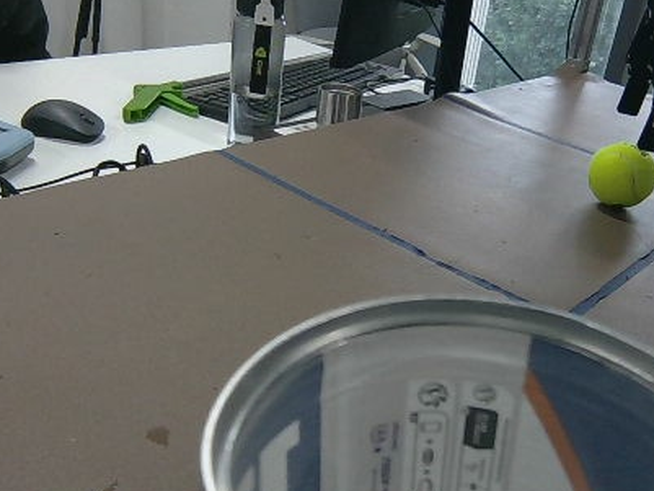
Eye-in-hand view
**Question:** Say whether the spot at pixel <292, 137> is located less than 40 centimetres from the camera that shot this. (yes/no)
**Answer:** no

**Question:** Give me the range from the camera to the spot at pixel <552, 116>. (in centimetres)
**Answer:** approx. 104.2 centimetres

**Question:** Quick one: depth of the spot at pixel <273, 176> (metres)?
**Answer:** approx. 0.733 metres

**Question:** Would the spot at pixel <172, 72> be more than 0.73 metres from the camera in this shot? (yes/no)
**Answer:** yes

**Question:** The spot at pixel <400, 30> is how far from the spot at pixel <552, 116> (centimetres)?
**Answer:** approx. 27.2 centimetres

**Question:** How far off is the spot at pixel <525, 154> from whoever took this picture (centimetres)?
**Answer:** approx. 88.5 centimetres

